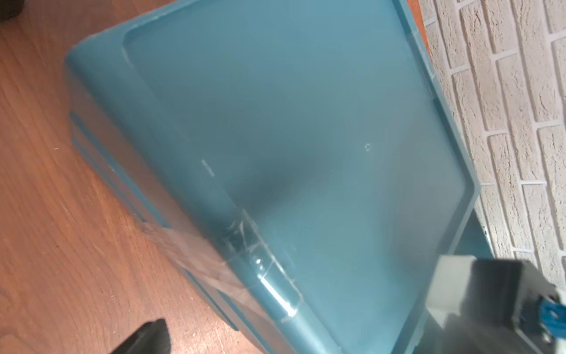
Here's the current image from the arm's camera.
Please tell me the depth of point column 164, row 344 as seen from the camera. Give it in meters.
Approx. 0.104 meters
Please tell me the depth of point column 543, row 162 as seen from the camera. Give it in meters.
Approx. 0.559 meters
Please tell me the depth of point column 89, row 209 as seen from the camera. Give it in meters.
Approx. 0.288 meters
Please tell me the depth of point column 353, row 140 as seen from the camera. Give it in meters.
Approx. 0.159 meters
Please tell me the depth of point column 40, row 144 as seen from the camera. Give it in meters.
Approx. 0.272 meters
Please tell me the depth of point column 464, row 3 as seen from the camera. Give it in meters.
Approx. 0.573 meters
